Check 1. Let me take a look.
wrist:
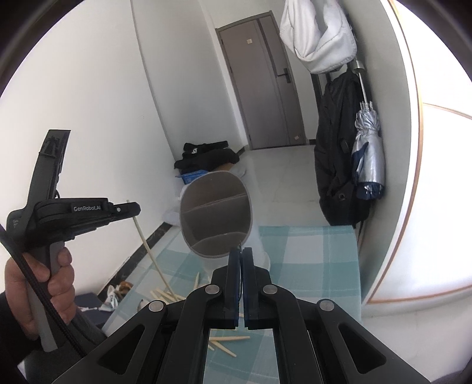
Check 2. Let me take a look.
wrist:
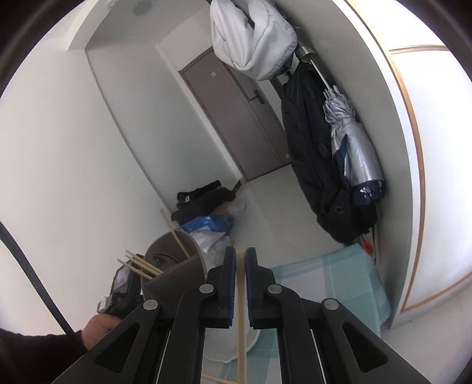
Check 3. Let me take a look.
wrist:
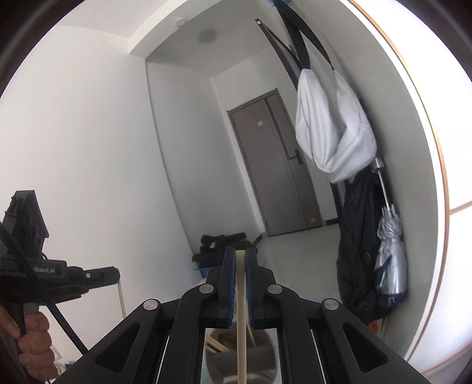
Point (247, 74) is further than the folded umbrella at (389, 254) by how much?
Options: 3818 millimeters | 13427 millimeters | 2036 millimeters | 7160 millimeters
2036 millimeters
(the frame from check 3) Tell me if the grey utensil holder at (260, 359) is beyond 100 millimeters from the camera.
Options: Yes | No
Yes
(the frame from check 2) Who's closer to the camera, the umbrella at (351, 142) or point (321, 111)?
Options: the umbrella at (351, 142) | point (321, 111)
the umbrella at (351, 142)
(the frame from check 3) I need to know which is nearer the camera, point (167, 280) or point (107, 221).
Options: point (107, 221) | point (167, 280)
point (107, 221)
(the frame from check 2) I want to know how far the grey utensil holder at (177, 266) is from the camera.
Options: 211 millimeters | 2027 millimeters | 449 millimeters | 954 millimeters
211 millimeters
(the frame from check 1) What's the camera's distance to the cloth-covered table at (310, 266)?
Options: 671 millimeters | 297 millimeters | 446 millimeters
297 millimeters
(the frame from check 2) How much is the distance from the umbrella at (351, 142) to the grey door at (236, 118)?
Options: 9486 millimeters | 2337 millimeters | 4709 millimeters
2337 millimeters
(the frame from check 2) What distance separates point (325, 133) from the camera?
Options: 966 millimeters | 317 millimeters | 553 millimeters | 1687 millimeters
317 millimeters
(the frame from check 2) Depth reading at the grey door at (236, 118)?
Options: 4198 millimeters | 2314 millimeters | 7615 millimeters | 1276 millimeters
2314 millimeters
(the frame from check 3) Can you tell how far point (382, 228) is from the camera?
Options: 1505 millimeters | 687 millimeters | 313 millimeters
313 millimeters
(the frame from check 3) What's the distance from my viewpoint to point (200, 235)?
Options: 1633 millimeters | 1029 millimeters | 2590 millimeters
1633 millimeters
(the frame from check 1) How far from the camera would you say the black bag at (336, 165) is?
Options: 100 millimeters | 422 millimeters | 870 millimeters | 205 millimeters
422 millimeters
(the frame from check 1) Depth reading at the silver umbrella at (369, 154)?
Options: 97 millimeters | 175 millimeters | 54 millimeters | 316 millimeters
316 millimeters
